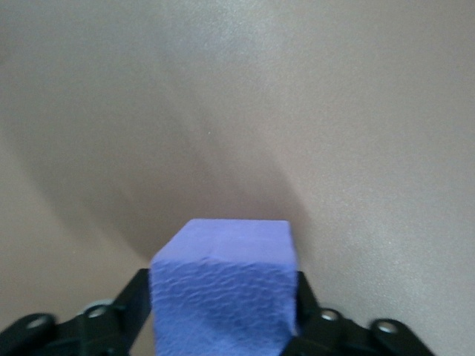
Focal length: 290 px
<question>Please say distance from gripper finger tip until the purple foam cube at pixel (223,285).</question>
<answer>56 mm</answer>
